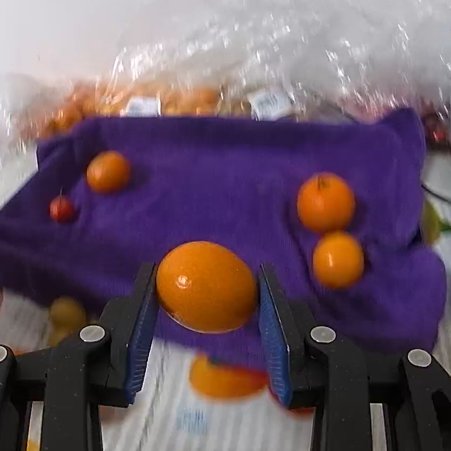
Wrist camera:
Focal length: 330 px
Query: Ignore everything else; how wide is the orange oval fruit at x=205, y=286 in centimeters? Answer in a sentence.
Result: The breadth of the orange oval fruit at x=205, y=286 is about 3.5 cm.
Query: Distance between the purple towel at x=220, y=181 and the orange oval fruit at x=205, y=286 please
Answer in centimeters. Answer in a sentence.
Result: A string stretched from the purple towel at x=220, y=181 to the orange oval fruit at x=205, y=286 would measure 20.0 cm.
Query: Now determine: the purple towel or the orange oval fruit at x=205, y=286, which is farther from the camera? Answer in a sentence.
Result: Ranking the purple towel and the orange oval fruit at x=205, y=286 by depth, the farther comes out as the purple towel.
